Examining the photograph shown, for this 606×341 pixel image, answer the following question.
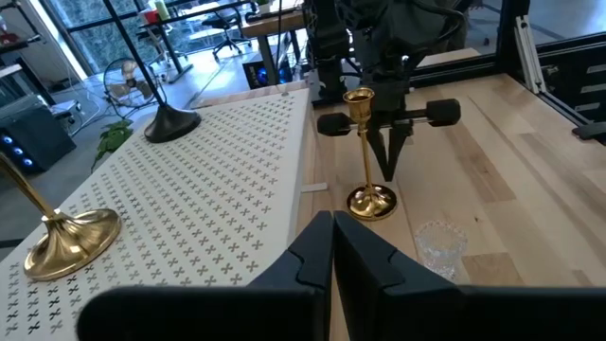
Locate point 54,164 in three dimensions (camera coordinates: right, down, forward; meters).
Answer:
(-2.639, -0.107, 3.192)

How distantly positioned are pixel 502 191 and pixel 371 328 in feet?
1.346

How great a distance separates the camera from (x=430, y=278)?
6.1cm

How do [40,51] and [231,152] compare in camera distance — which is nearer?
[231,152]

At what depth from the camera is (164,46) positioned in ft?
15.073

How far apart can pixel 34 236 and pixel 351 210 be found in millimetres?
337

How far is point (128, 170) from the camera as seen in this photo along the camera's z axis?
1.054 ft

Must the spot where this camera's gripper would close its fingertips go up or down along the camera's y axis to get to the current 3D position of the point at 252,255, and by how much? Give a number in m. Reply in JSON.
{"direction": "down", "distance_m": 0.031}

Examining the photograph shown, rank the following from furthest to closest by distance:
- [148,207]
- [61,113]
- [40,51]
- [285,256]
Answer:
[40,51] > [61,113] > [148,207] > [285,256]

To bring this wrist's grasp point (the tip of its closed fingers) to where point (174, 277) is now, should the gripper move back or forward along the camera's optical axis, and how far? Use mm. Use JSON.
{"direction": "forward", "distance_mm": 82}

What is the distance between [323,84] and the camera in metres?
0.713

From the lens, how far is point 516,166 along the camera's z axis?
0.425 m

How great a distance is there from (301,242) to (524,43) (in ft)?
2.367

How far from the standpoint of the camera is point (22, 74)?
351.5 cm

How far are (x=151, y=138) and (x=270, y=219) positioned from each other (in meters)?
0.222

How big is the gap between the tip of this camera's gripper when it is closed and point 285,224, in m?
0.098

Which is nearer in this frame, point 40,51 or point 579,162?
point 579,162

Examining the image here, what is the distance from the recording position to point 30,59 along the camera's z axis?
13.853ft

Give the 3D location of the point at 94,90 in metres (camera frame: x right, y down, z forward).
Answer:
(-3.082, -1.229, 4.435)

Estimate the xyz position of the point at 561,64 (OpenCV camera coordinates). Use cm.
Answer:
(54.3, -23.2, 64.3)

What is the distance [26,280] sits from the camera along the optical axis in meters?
0.218

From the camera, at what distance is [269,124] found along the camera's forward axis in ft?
1.097

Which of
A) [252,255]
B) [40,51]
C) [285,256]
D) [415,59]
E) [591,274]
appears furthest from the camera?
[40,51]

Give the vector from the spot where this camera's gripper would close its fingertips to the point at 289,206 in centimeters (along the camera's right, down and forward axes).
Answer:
(-2.1, 0.3, 10.8)

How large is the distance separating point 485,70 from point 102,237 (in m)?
0.755

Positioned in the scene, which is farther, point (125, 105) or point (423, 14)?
point (125, 105)

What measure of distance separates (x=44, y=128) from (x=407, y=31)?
401.7 cm
